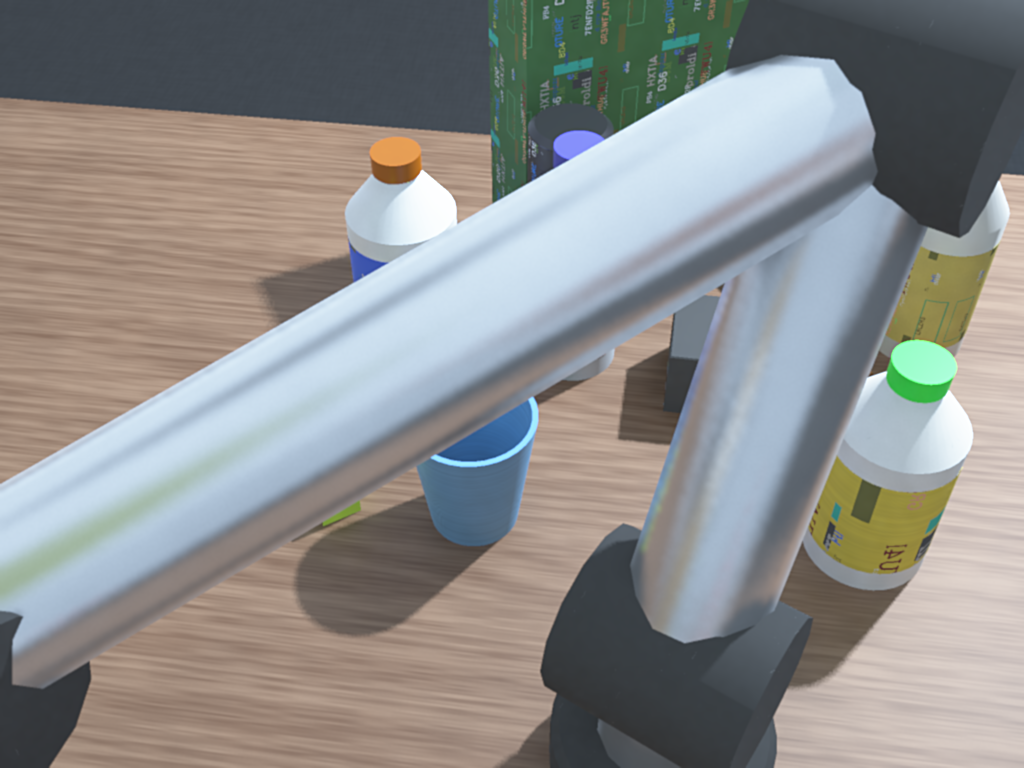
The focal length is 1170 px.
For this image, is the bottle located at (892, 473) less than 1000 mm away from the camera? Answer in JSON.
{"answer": true}
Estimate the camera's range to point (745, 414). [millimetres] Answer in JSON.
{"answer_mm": 424}
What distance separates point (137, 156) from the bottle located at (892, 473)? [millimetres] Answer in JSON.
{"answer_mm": 644}
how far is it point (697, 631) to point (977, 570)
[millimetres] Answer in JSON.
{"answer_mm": 263}
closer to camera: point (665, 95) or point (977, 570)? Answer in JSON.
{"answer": "point (977, 570)"}
